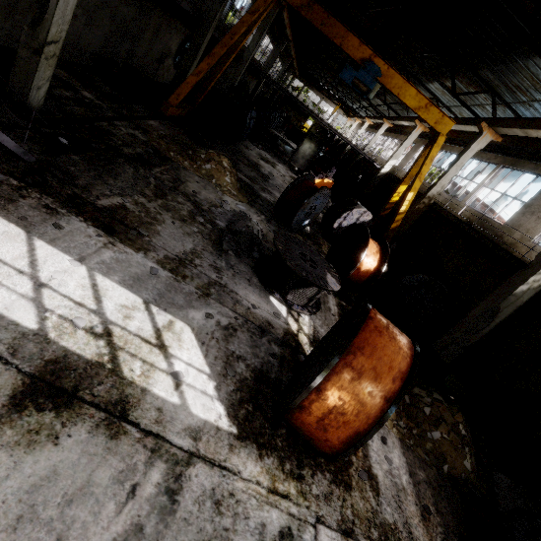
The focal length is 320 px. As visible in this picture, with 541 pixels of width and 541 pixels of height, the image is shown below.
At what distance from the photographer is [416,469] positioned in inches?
226

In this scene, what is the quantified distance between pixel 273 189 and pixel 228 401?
39.3 ft

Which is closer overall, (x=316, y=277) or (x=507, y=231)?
(x=316, y=277)

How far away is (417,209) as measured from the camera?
14913mm

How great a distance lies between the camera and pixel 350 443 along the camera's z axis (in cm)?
378

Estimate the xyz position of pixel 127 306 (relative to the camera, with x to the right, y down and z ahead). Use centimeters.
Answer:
(-206, 51, 472)

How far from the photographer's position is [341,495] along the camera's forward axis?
175 inches

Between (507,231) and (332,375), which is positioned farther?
(507,231)

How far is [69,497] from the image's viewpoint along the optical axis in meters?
2.87

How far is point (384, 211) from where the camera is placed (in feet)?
52.4

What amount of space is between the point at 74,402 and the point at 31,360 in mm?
644

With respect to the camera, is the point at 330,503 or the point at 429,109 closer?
the point at 330,503

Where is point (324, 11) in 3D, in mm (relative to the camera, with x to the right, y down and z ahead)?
(2141, -10264, 11789)

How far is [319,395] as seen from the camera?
12.5 ft

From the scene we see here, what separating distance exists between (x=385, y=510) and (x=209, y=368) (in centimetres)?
327

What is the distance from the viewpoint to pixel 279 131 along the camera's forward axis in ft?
125

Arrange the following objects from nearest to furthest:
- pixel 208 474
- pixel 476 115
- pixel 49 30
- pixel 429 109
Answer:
1. pixel 208 474
2. pixel 49 30
3. pixel 429 109
4. pixel 476 115

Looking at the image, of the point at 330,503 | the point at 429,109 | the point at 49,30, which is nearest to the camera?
the point at 330,503

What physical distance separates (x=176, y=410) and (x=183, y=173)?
25.1 feet

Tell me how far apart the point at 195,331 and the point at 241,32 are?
1242 cm

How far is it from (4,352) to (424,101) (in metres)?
15.5

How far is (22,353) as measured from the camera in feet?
11.4

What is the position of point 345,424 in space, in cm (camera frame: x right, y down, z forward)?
(88, 178, 375)
